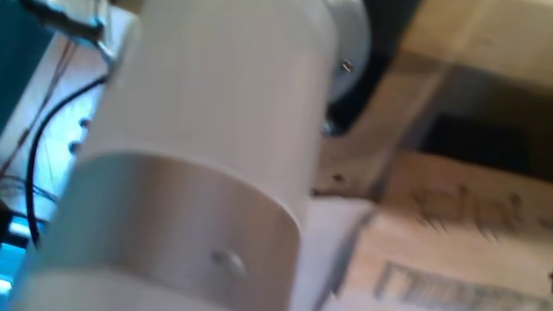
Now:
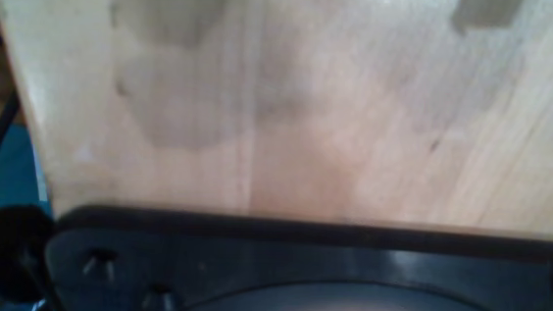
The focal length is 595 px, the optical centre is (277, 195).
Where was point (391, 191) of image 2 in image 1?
out of view
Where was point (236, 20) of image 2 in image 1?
out of view
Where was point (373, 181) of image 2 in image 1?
out of view
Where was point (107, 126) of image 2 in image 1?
out of view
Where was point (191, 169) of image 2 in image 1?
out of view
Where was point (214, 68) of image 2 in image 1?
out of view
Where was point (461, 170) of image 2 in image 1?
out of view
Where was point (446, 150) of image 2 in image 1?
out of view
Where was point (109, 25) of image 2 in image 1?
out of view
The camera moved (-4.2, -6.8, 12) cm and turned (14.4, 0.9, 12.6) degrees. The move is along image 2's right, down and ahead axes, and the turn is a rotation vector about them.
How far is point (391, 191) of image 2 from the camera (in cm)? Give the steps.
Same point in image 1: out of view, so can't triangulate
Depth by eye ≈ 12.7 cm
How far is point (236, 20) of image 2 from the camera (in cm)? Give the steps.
Same point in image 1: out of view, so can't triangulate
Depth by eye ≈ 9.9 cm
